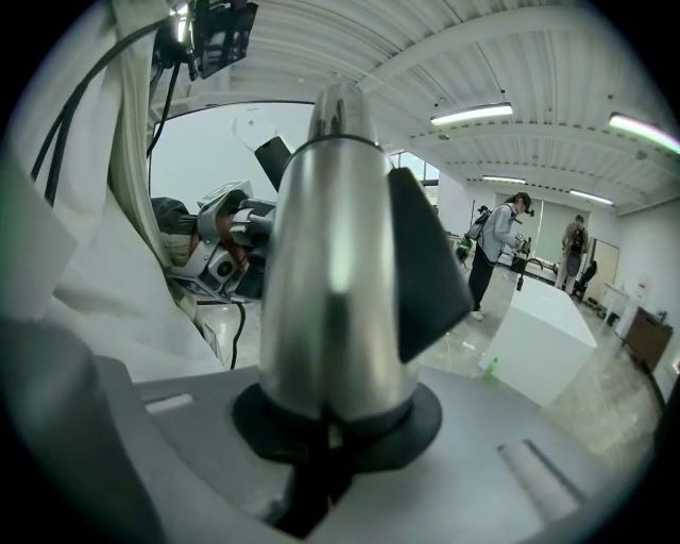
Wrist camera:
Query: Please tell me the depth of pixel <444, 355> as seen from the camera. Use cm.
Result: roughly 108.1 cm
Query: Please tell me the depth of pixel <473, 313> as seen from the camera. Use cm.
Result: roughly 159.8 cm
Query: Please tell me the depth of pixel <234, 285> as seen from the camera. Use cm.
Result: roughly 16.2 cm
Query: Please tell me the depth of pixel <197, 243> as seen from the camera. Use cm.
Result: roughly 15.1 cm
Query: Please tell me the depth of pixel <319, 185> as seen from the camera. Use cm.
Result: roughly 6.2 cm
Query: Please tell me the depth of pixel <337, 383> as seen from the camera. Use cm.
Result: roughly 5.3 cm
